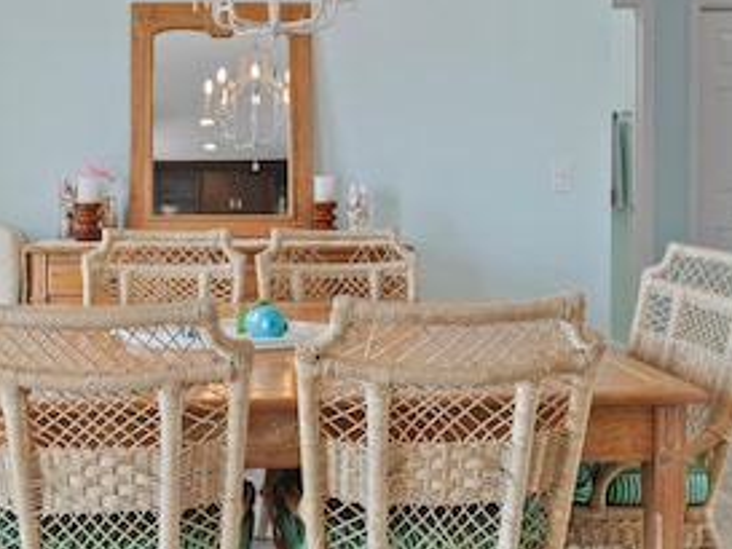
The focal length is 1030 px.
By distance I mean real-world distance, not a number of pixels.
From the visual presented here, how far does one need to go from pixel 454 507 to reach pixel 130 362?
0.61 meters

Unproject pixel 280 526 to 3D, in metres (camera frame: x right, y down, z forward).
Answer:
(-0.18, 0.51, 2.15)

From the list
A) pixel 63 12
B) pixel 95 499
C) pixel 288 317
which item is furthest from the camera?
pixel 63 12

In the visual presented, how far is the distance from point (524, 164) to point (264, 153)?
1112 millimetres

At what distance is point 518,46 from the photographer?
14.5 feet

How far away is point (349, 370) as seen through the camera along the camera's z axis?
5.40 ft

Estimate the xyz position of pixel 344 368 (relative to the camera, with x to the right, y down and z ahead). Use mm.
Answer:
(-36, 145, 1645)

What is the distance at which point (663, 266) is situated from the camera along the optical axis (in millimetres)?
2625

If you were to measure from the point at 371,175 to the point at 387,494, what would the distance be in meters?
2.77

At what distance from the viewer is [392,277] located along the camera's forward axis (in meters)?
3.24

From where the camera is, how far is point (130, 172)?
4259 mm

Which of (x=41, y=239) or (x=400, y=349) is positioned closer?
(x=400, y=349)

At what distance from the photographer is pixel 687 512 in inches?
89.9

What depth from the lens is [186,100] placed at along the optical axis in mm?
4258

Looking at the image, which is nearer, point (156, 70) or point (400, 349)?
point (400, 349)

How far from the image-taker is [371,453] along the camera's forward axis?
5.58 feet

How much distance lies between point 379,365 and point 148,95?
9.45ft

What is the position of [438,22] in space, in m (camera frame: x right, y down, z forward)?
(0.31, -1.07, 4.37)

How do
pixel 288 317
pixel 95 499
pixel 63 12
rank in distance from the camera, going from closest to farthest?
1. pixel 95 499
2. pixel 288 317
3. pixel 63 12

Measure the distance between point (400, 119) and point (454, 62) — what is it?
0.33m

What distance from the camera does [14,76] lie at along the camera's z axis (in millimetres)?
4200

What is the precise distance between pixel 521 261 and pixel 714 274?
6.66ft

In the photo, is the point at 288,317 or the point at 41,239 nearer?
the point at 288,317
